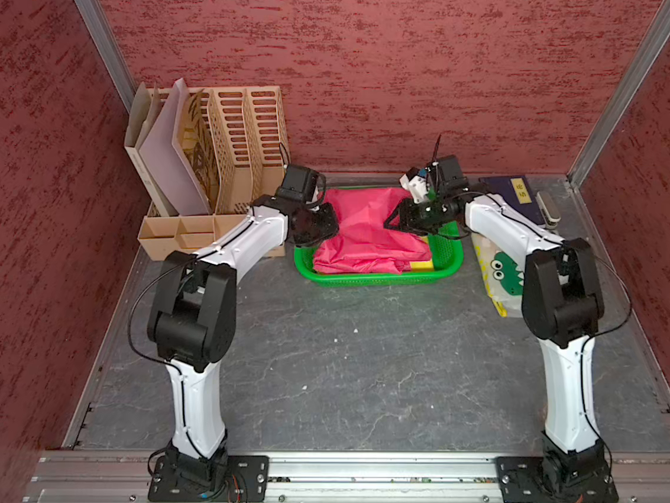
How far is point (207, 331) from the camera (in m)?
0.529
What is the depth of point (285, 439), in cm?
80.0
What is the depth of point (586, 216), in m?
1.216
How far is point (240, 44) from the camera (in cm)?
95.8
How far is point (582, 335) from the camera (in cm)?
60.7
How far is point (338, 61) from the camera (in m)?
0.989
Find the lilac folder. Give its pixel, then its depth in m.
(159, 152), 0.947 m
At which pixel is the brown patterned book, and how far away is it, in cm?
(196, 139), 102.7 cm
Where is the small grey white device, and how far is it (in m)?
(546, 199), 1.133 m
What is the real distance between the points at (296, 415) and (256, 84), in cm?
74.8
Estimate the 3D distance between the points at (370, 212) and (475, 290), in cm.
30.8
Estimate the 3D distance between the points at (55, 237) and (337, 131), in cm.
67.9
